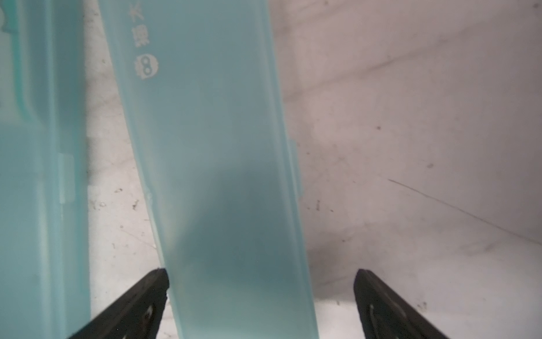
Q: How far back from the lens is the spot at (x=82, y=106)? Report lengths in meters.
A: Its depth is about 0.102 meters.
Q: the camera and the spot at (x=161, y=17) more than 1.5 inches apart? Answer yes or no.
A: yes
